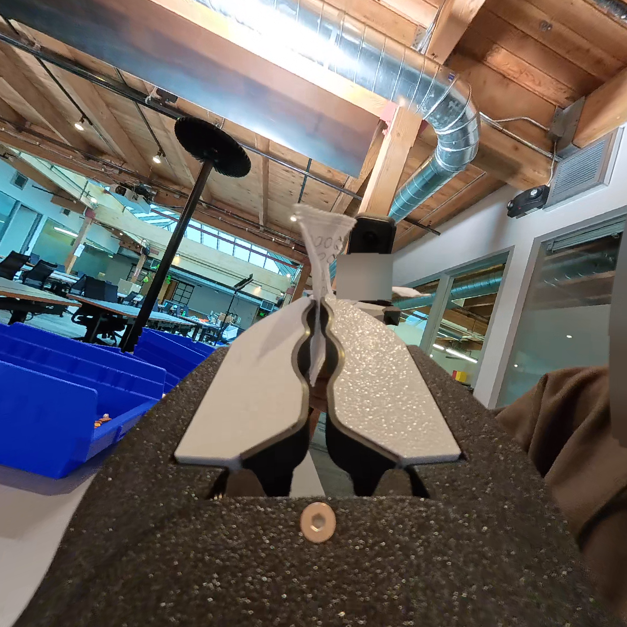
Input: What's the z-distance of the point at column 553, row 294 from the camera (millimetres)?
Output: Approx. 2000 mm
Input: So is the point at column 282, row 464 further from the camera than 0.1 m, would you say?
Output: Nope
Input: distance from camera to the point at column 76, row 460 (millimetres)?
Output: Approx. 328 mm
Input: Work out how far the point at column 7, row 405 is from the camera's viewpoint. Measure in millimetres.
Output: Approx. 310 mm
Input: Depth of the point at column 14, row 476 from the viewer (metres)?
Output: Approx. 0.305 m
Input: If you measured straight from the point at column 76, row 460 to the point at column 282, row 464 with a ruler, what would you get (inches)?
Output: Approx. 15.0 in
